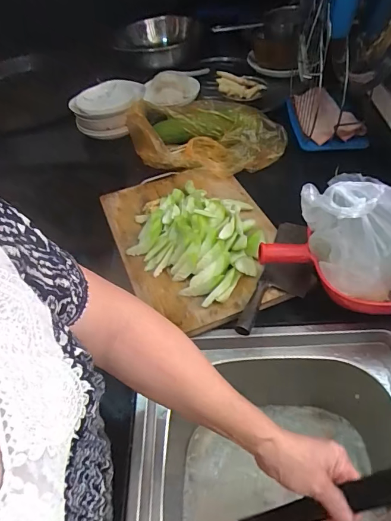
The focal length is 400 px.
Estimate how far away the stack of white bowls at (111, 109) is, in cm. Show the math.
Opposite edges: (70, 99), (140, 99)
True size: about 17.1 cm
Size in the image = 140 - 70 = 70 px
Depth = focal length * true size / size in the image = 400 * 17.1 / 70 = 97.7 cm
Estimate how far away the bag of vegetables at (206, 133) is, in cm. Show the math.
Opposite edges: (127, 128), (286, 144)
True size: about 35.2 cm
Size in the image = sqrt((286 - 127)^2 + (144 - 128)^2) = 160 px
Depth = focal length * true size / size in the image = 400 * 35.2 / 160 = 88.0 cm
